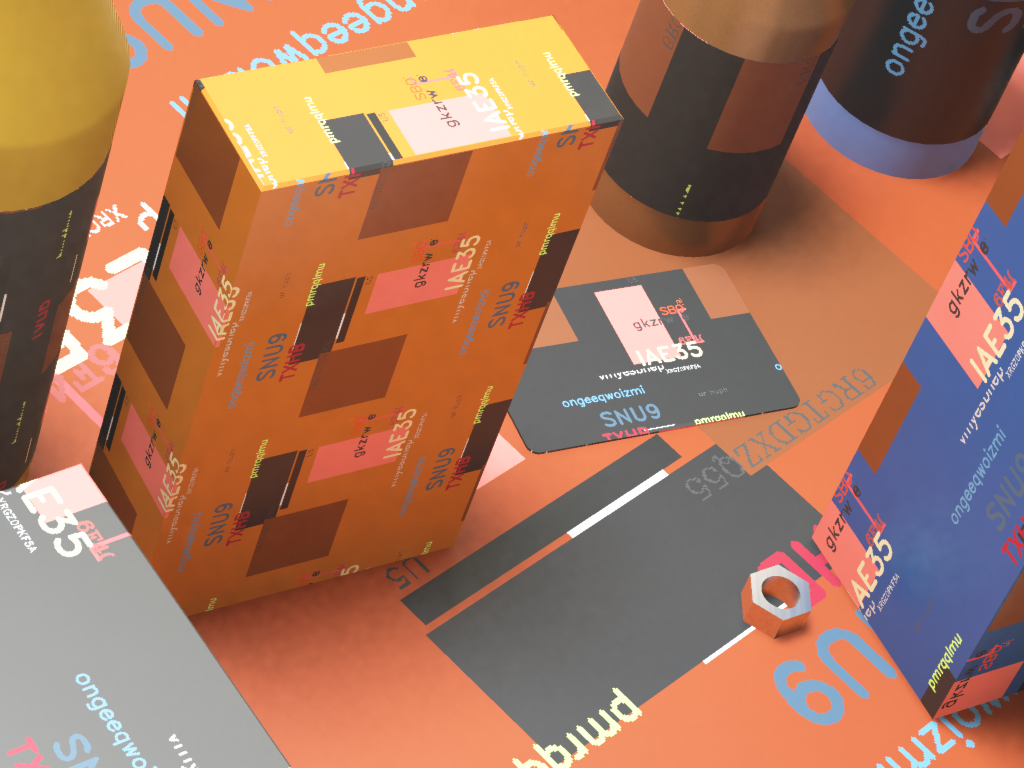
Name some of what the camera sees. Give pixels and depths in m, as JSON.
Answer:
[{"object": "card", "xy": [645, 361], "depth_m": 0.976}, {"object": "nut", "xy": [782, 590], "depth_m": 0.931}]

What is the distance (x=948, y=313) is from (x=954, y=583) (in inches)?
2.82

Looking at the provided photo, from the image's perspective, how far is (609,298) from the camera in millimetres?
989

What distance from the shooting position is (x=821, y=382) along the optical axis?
0.990 m

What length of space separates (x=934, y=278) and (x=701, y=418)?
0.103m

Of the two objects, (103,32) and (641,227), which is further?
(641,227)

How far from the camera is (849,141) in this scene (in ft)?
3.447

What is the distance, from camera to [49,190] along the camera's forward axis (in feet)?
2.565

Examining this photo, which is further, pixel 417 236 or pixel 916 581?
pixel 916 581

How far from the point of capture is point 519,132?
2.585ft

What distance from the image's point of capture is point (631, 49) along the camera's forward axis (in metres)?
0.979

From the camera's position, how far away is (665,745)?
89.1 cm

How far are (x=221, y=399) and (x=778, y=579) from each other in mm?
186

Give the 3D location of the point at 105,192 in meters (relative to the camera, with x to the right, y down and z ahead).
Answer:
(-0.111, -0.052, 0.966)

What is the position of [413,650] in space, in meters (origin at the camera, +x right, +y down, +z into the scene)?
(-0.025, 0.067, 0.890)

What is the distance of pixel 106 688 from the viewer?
2.495ft

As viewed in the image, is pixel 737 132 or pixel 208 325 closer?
pixel 208 325

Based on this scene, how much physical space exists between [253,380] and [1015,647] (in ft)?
0.732
